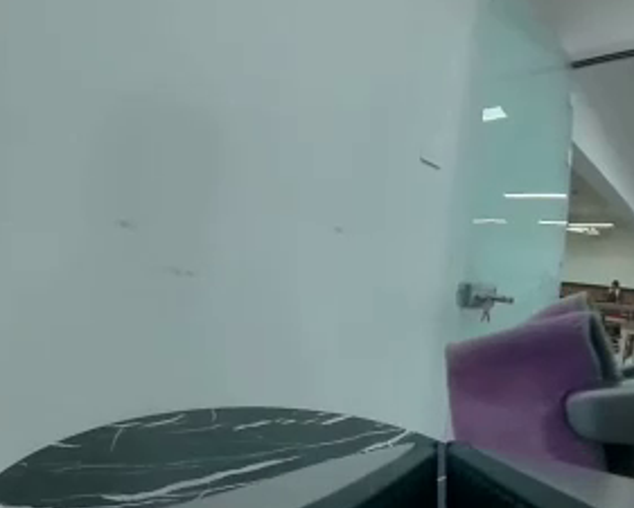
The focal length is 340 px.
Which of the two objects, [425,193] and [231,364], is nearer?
[231,364]

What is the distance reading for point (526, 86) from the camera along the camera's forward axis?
127.9cm

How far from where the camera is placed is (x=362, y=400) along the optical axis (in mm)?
916

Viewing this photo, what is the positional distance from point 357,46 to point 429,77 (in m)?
0.284

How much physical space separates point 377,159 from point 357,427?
2.300 feet

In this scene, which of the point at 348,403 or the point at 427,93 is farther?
the point at 427,93

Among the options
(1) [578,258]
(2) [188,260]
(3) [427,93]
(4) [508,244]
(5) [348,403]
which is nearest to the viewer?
(2) [188,260]

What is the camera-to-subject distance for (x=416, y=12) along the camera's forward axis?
3.279 ft

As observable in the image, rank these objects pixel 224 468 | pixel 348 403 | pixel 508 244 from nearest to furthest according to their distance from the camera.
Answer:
pixel 224 468, pixel 348 403, pixel 508 244

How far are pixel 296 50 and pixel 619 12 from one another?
69.81 inches

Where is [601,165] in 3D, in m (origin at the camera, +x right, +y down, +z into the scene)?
(2.330, -0.830, 2.185)

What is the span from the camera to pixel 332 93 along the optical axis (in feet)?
2.906

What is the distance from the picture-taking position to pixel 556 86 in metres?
1.418

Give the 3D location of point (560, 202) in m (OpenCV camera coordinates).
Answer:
(1.216, -0.297, 1.436)

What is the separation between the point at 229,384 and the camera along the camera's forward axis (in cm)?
76.3

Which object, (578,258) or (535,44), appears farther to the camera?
(578,258)

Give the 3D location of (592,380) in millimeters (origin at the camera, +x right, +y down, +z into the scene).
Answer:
(118, 57, 110)

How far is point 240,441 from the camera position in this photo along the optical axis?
59.8 centimetres

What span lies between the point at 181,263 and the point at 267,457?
41.4 centimetres

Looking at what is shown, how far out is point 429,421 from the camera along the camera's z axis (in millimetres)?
1036

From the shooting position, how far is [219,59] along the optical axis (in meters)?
0.757

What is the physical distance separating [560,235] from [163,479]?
6.021 feet

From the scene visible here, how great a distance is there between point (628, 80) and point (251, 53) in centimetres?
266.4
